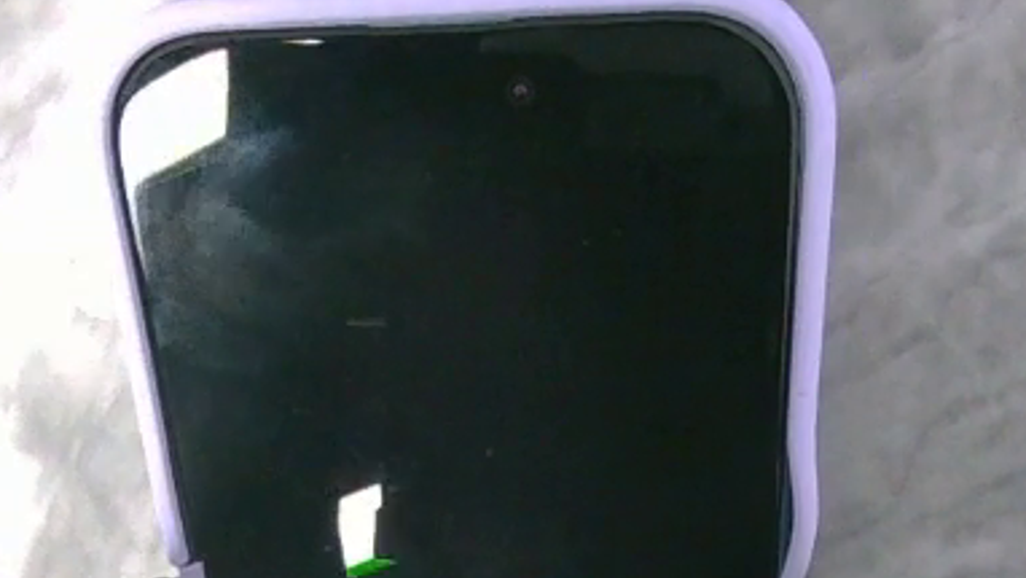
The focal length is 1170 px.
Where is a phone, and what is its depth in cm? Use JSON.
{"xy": [474, 178], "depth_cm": 12.0}
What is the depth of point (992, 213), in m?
0.128
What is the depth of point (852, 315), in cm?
13.4
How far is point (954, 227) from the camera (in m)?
0.129
